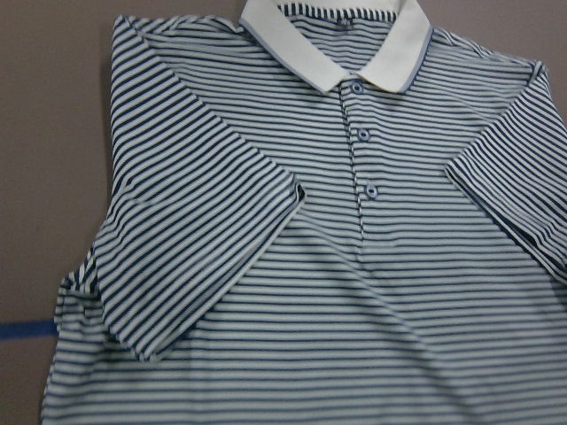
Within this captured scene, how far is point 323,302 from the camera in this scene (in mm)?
284

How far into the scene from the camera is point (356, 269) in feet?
0.990

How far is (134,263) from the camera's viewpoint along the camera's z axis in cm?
26.7

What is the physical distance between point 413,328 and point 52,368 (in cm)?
23.3

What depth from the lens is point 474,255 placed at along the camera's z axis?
0.326m

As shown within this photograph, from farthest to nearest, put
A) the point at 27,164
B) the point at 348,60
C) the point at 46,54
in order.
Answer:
1. the point at 348,60
2. the point at 46,54
3. the point at 27,164

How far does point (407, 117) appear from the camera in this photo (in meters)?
0.364

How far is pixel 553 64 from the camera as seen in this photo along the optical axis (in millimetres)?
430

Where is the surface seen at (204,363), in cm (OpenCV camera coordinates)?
(-5.0, 9.3, 25.6)

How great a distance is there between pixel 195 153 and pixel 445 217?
0.668ft

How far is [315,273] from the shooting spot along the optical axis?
0.293m

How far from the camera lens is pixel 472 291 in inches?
12.35

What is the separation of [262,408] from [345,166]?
0.187 meters

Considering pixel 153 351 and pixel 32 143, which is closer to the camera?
pixel 153 351

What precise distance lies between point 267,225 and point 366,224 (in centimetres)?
7.8

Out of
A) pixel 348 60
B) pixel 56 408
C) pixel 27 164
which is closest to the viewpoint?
pixel 56 408

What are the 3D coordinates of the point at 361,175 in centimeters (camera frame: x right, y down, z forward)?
(6.2, -3.1, 32.9)

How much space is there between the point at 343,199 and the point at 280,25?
0.538 feet

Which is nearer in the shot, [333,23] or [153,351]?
[153,351]

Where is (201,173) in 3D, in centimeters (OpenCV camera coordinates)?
(-6.0, -3.1, 30.1)

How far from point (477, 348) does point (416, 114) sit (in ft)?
0.655

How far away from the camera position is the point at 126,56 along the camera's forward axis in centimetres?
31.5

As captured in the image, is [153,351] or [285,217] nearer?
[153,351]
